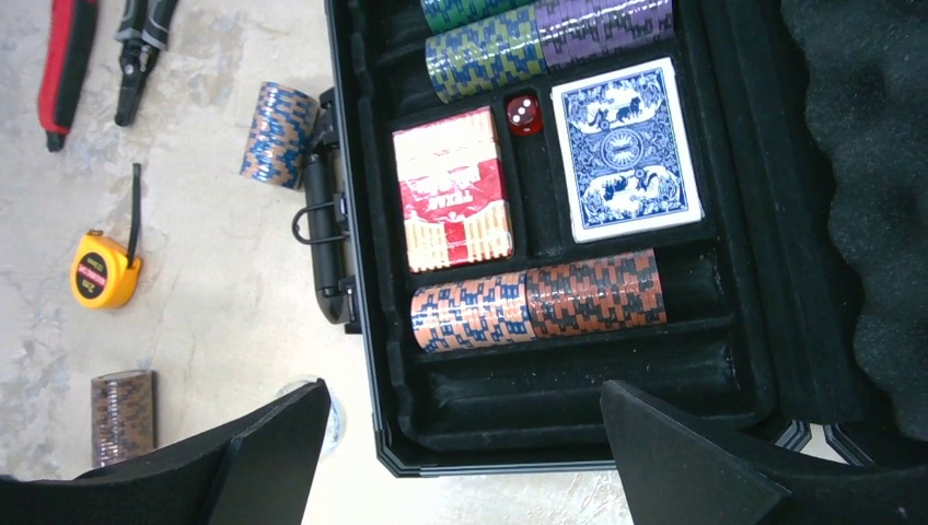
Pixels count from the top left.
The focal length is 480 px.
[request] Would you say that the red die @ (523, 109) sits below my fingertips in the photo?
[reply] no
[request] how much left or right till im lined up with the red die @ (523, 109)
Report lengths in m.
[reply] right 0.035
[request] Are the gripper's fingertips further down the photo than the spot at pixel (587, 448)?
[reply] no
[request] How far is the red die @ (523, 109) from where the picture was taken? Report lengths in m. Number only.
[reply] 0.278
